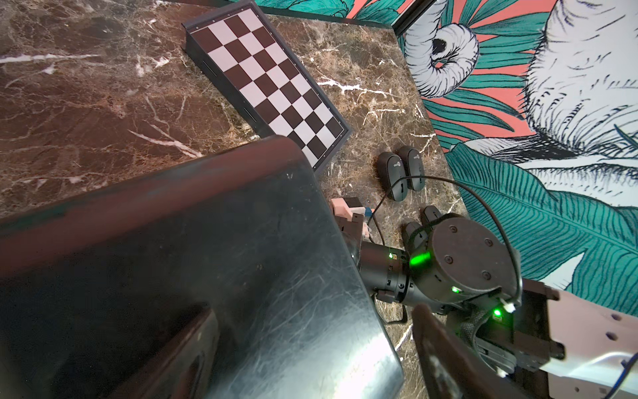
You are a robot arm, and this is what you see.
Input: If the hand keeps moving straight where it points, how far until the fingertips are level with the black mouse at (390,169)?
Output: 13.3 in
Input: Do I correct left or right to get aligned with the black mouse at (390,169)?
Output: right
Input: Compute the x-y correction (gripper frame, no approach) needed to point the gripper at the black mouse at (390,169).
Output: right 5.8 in; down 2.6 in
